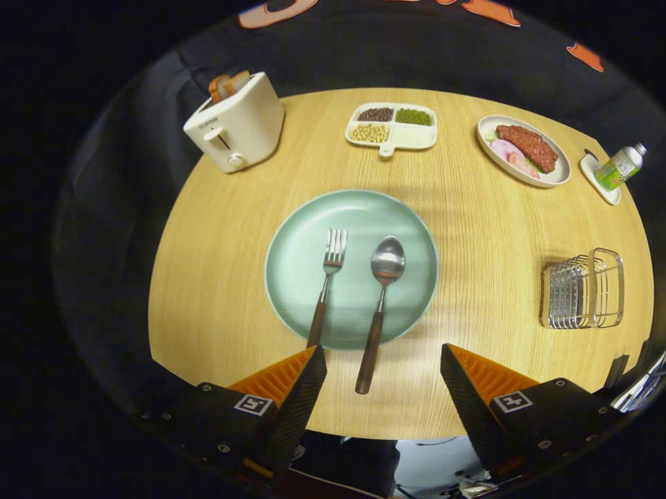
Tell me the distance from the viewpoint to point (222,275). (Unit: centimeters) ~32.6 centimeters
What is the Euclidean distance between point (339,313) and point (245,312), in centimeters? ~14.1 centimeters
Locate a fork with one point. (327,284)
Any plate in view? Yes
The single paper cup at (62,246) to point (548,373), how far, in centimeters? There isn't a single paper cup in this view.
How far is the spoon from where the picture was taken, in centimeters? ~24.4 centimeters
